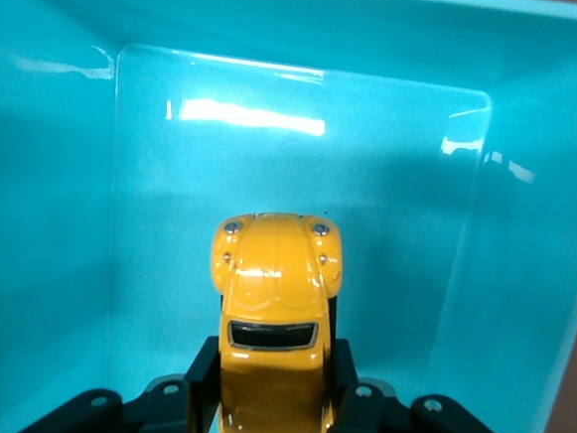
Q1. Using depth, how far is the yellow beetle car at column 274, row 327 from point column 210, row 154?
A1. around 14.1 centimeters

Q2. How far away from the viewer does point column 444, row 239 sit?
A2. around 23.2 centimeters

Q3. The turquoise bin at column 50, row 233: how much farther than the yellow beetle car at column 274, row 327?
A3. around 7.6 centimeters

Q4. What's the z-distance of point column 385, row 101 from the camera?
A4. around 22.1 centimeters

